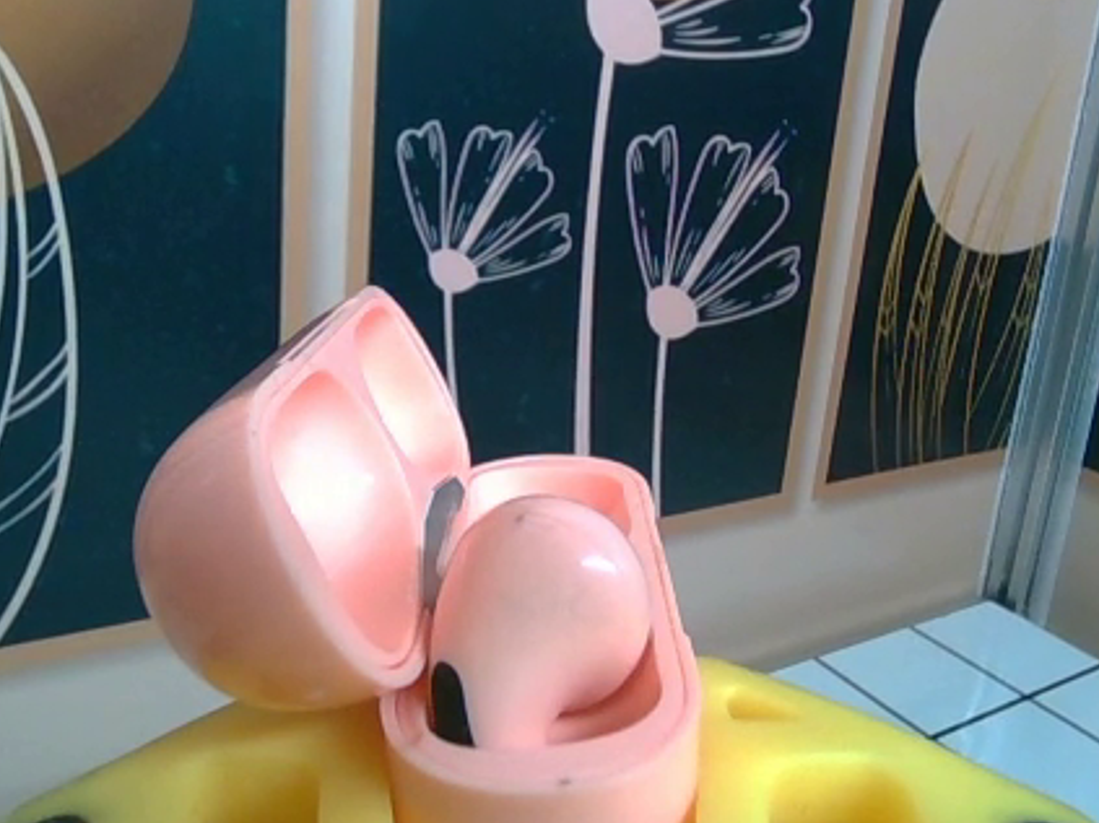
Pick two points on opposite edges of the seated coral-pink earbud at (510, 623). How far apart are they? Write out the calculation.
Physical size ≈ 1.5 cm
Opposite edges: (432, 623), (650, 623)
Size in pixels = 650 - 432 = 218 px
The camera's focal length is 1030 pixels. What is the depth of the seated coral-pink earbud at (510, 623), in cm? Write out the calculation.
Distance = focal length · physical size / size in pixels = 1030 · 1.5 / 218 = 7.1 cm
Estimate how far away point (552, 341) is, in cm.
57.1
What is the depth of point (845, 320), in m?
0.692
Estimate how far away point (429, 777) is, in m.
0.064
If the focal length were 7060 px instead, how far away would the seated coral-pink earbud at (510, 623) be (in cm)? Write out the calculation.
Distance = focal length · physical size / size in pixels = 7060 · 1.5 / 218 = 48.6 cm
